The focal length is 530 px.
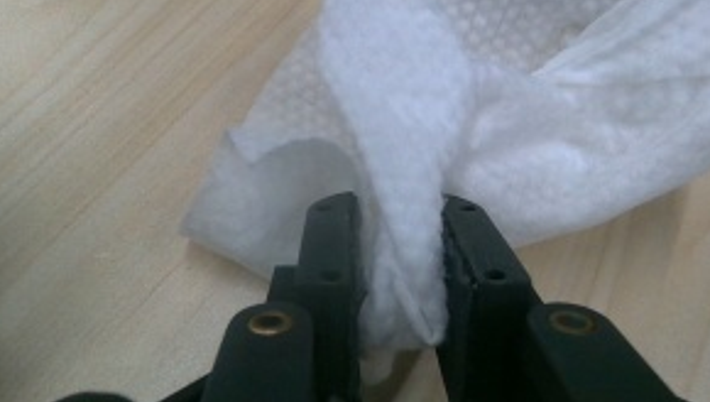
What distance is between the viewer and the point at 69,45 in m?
0.140

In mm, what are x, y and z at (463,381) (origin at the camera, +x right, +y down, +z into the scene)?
(15, 25, 75)

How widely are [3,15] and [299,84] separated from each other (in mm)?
95

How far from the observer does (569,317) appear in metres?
0.070

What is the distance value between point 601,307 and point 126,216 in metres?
0.108

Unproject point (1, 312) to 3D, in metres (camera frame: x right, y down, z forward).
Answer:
(-0.071, 0.022, 0.104)

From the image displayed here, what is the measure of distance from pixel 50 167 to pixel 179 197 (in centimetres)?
3.1

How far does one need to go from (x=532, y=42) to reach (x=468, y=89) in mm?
29

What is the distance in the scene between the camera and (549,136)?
10.7 cm

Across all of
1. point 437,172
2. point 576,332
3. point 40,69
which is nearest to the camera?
point 576,332

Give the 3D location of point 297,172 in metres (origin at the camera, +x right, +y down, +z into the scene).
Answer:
(-0.011, -0.005, 0.102)

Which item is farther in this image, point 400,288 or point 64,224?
point 64,224

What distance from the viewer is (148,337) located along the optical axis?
0.343ft

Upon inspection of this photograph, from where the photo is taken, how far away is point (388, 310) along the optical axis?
3.32 inches

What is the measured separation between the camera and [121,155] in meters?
0.125

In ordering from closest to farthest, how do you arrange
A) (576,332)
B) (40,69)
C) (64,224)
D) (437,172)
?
(576,332), (437,172), (64,224), (40,69)

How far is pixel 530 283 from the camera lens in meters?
0.072

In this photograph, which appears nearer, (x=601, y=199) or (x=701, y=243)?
(x=601, y=199)

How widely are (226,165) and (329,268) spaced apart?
1.52 inches

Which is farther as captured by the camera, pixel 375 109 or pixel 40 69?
pixel 40 69

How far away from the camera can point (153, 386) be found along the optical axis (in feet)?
0.329

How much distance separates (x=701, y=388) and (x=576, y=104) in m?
0.065

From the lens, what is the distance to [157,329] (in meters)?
0.106
